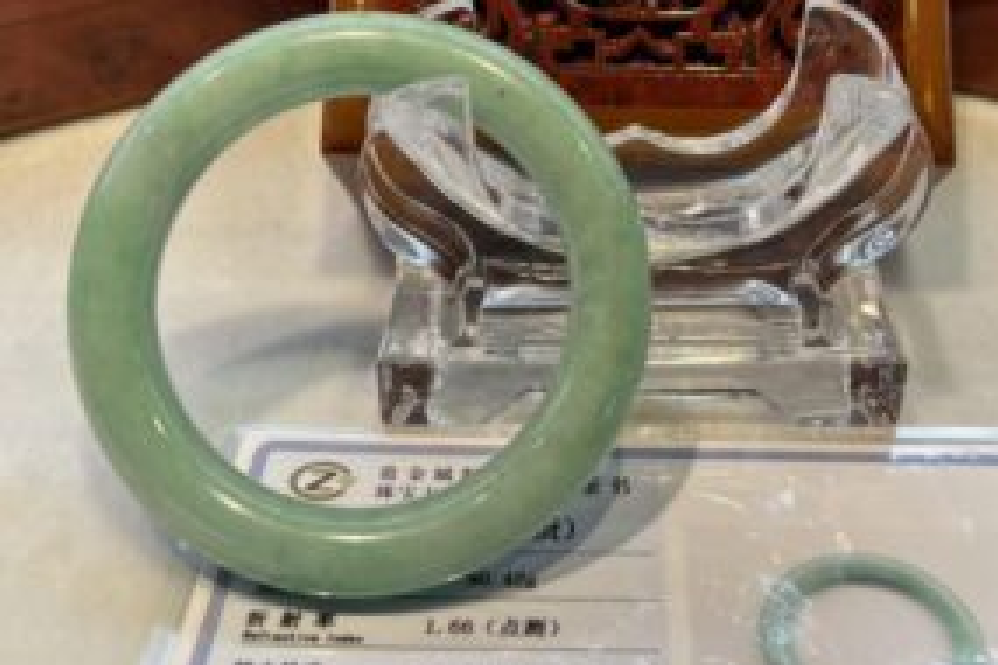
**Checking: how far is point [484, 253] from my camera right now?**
I'd say 35 cm.

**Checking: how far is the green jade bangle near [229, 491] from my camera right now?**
I'd say 31 cm.

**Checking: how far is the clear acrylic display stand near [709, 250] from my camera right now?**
I'd say 36 cm.

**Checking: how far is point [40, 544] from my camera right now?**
I'd say 33 cm.

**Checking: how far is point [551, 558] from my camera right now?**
I'd say 32 cm.

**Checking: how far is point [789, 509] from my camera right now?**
I'd say 34 cm.

